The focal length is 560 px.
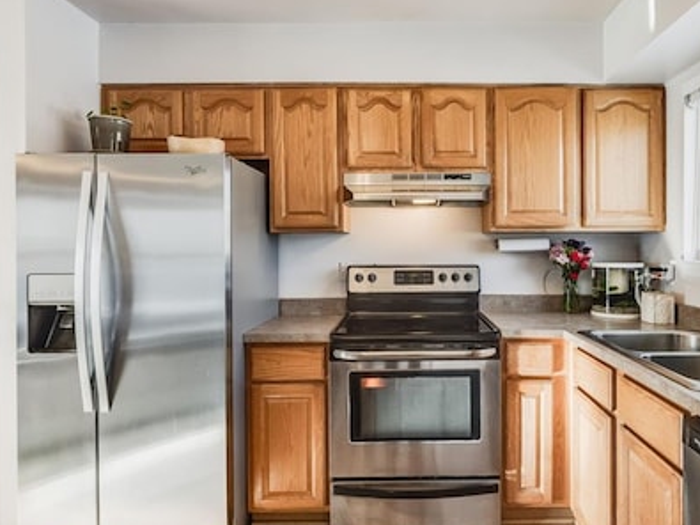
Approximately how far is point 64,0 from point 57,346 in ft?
5.26

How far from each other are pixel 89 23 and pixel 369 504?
2.70 m

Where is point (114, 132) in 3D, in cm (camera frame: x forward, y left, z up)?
(256, 102, 58)

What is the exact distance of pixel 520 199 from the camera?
2.81 meters

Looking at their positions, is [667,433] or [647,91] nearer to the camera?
[667,433]

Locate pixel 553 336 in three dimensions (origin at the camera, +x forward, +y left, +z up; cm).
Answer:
(250, -94, -34)

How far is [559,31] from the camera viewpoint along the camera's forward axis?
278 cm

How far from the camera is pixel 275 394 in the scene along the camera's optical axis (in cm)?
260

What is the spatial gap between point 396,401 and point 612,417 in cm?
91

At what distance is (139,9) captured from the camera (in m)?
2.82

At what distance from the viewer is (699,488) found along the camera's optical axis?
1.32 metres

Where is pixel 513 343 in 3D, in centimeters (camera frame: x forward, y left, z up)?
(253, -76, -37)

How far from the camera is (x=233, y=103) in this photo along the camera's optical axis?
9.63ft

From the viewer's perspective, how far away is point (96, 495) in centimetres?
246

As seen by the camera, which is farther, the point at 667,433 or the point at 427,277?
the point at 427,277

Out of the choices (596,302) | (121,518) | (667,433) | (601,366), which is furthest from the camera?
(596,302)

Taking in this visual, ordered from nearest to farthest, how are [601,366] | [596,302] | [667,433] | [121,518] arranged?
[667,433]
[601,366]
[121,518]
[596,302]

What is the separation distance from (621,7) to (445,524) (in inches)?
98.6

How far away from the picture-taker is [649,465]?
5.37ft

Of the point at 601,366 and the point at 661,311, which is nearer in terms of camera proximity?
the point at 601,366

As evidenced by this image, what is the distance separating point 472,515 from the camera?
2.47 metres

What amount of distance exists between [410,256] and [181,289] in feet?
4.27

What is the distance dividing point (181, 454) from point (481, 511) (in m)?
1.31
